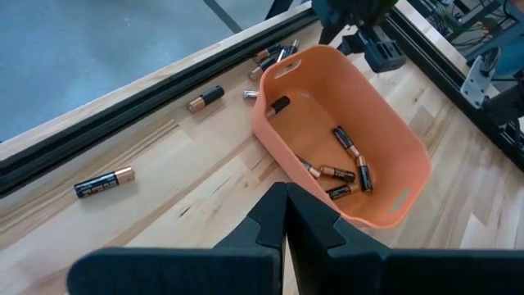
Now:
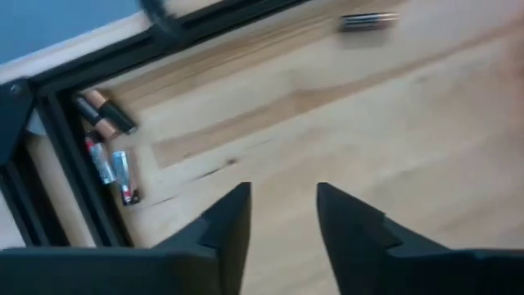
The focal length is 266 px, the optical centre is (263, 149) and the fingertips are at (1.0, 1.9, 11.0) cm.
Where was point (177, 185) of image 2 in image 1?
out of view
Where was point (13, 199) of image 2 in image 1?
out of view
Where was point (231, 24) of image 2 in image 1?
out of view
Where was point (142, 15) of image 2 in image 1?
out of view
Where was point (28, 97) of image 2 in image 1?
out of view
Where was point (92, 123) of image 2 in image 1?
out of view
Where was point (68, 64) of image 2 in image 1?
out of view
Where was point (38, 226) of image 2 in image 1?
out of view
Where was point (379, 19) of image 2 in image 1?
[115, 176]
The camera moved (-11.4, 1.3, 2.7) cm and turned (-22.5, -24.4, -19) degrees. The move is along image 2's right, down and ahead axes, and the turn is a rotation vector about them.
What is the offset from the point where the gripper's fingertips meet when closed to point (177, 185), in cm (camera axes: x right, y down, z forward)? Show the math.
In image 1: out of view, so can't triangulate
Depth by eye ≈ 24.8 cm
Right of the camera = (x - centre x) * depth / focal length = (177 - 263) * 24.8 / 266 = -8.0 cm
Down from the camera = (y - centre y) * depth / focal length = (185 - 149) * 24.8 / 266 = 3.4 cm
Offset = (right, down, depth) - fingertips = (-8.0, 3.4, 24.8) - (1.0, 1.9, 11.0) = (-9.0, 1.5, 13.8) cm
Between the fingers? no
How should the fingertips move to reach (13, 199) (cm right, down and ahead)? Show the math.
In image 1: out of view, so can't triangulate
Depth by eye ≈ 22.1 cm
Right of the camera ≈ -21.0 cm
Down from the camera ≈ 4.2 cm
Offset = (right, down, depth) - fingertips = (-21.0, 4.2, 22.1) - (1.0, 1.9, 11.0) = (-22.0, 2.3, 11.1) cm
Between the fingers? no
